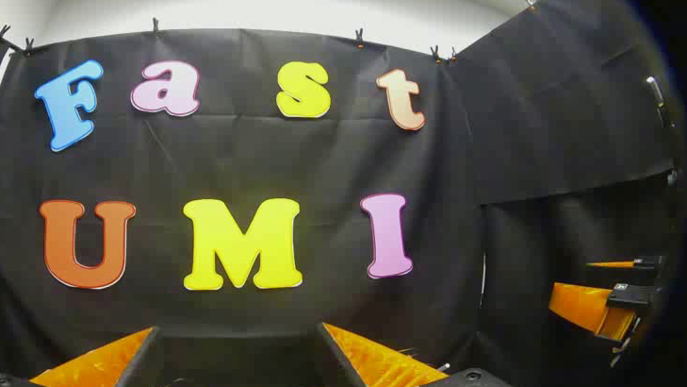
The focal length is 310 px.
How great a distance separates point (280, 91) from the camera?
944 millimetres

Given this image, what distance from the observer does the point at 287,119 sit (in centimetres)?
94.0

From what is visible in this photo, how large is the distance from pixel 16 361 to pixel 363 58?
182.9cm

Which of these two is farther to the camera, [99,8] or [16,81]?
[99,8]

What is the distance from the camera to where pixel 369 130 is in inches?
40.44

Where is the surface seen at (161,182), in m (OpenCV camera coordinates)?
(-0.524, -0.039, 0.762)

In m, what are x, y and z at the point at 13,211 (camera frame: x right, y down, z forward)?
(-0.985, 0.061, 0.503)

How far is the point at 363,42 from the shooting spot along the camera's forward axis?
1.102 m

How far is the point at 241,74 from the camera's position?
897 mm

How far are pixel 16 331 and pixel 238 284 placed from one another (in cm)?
81.7

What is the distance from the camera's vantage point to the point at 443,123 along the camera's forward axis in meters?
1.151

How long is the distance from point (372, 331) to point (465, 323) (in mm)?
384

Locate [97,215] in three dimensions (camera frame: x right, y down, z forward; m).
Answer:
(-0.698, 0.073, 0.656)

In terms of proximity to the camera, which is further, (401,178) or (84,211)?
(401,178)

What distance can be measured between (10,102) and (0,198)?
16.47 inches

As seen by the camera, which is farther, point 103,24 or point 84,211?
point 103,24

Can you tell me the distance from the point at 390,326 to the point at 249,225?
0.613 metres

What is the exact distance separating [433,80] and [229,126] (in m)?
0.869

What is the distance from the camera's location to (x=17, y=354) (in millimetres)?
393

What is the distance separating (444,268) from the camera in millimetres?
1054

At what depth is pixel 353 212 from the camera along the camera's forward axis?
38.66 inches
